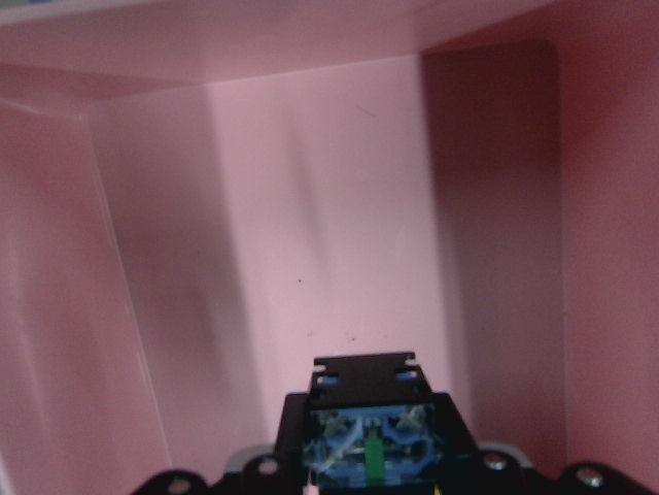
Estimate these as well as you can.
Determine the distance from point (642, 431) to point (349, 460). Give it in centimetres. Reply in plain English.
Point (349, 460) lies at a distance from point (642, 431) of about 14.3 cm.
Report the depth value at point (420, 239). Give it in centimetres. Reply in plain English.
From the lens, point (420, 239) is about 23.2 cm away.
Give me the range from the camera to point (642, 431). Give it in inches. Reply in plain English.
The z-distance from the camera to point (642, 431) is 7.8 in.
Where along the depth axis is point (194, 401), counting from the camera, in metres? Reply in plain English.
From where the picture was taken, point (194, 401) is about 0.248 m away.
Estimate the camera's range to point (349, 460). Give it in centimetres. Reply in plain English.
Point (349, 460) is at a depth of 13.1 cm.
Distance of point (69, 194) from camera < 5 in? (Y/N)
N
